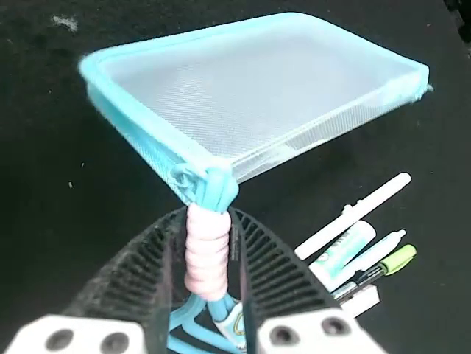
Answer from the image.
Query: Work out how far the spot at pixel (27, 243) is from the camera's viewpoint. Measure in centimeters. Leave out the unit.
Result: 22.6
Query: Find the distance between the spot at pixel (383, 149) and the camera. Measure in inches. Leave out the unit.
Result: 12.9
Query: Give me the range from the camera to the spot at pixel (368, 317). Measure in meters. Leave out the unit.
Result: 0.310
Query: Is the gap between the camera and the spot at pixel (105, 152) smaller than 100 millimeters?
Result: no
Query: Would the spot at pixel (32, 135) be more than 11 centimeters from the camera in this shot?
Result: yes
